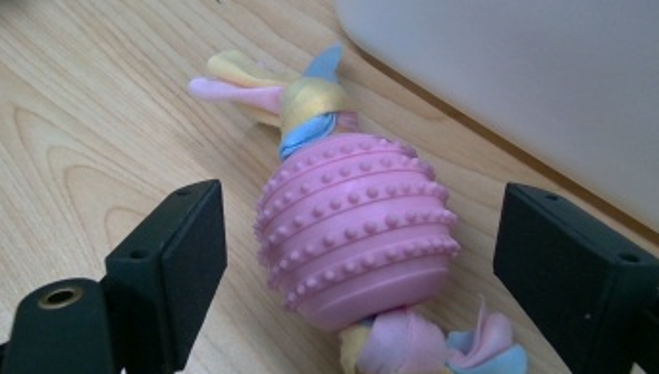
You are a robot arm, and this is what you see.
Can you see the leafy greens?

No

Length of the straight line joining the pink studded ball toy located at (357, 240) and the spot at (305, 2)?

About 0.155 m.

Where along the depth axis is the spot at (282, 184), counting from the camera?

Looks like 0.094 m.

